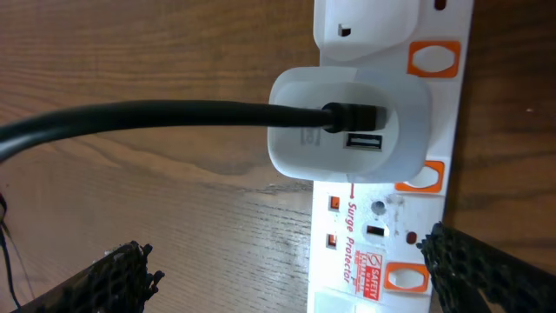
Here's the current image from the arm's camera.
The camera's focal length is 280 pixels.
(1) How far does point x=371, y=160 lie from the point of view of this shot?
Solution: Point x=371, y=160 sits about 4.4 inches away.
(2) Find the distance between point x=371, y=160 and point x=443, y=76.
Solution: Estimated: 2.2 inches.
(3) Point x=235, y=251: how much farther than point x=443, y=76?
Solution: Point x=235, y=251 is 3.9 inches farther back.
(4) please estimate depth for point x=366, y=34
Solution: Roughly 5.2 inches.
(5) Figure out the depth difference between point x=223, y=24 and the closer point x=482, y=130
Solution: About 2.3 inches further away.
(6) Estimate depth: point x=506, y=77.
Solution: The depth is 5.3 inches.
